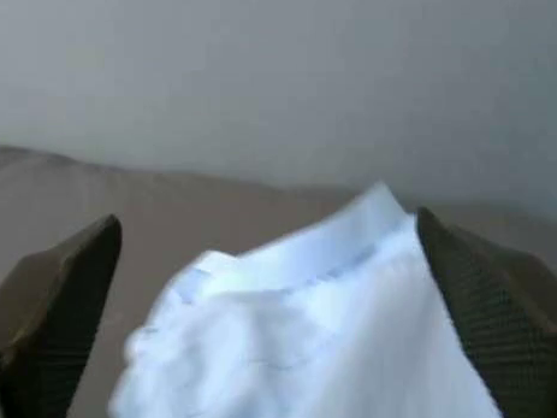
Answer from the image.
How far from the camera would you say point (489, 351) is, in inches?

About 3.8 inches.

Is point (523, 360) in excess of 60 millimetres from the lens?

Yes.

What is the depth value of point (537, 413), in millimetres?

About 83 millimetres.

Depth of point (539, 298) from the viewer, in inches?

About 3.4 inches.

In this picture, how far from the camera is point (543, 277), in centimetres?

About 9.4 centimetres.

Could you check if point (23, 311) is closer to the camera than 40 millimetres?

No.

